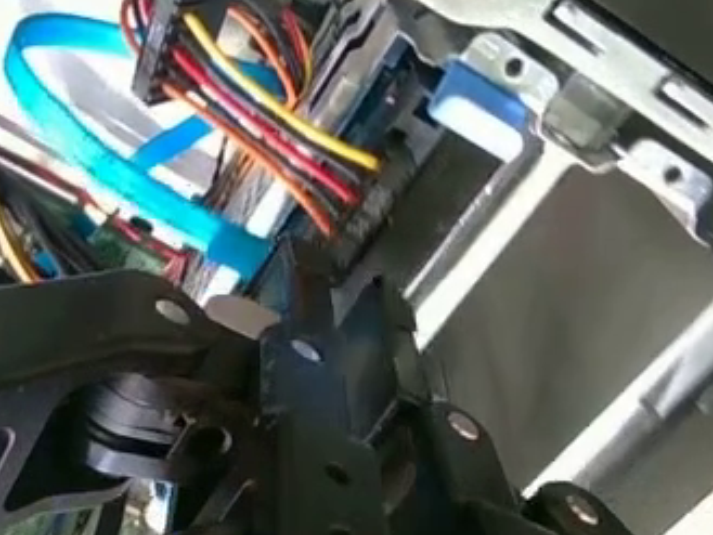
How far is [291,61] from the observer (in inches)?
8.11

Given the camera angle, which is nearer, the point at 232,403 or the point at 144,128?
the point at 232,403

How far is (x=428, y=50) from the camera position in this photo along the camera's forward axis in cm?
15.4

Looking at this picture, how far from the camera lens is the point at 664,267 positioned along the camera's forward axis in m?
0.208

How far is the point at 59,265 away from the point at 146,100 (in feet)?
0.403

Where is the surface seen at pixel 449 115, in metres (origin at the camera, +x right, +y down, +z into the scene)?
(0.016, -0.026, 0.152)

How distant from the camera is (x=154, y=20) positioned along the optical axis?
0.512ft

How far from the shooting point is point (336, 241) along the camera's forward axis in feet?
0.548

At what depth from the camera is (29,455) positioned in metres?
0.100

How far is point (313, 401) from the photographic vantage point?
0.109 m

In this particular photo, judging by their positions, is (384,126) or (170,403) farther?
(384,126)

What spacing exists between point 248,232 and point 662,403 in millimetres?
87

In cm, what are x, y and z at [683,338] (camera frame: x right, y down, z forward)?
(6.1, 1.4, 16.7)

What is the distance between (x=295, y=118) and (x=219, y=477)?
7.4 centimetres

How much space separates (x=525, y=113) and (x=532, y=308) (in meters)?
0.128

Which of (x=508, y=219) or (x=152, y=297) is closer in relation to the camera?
(x=152, y=297)

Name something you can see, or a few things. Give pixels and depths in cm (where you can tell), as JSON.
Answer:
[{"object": "flat blue cable", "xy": [72, 137]}, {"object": "grey metal cage", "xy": [560, 44], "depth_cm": 14.1}]

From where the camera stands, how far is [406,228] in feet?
0.561
